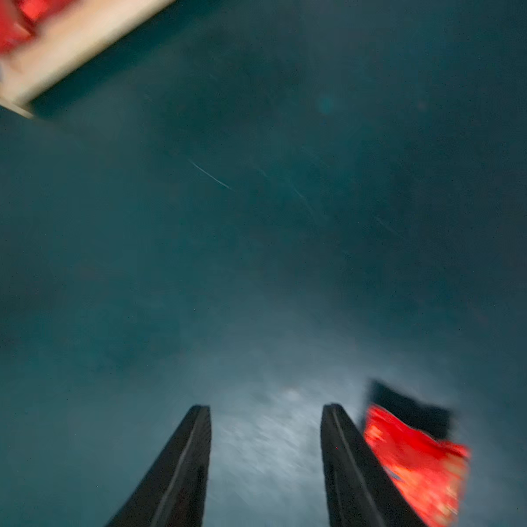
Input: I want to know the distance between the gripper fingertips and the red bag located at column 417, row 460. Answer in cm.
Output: Around 13.3 cm
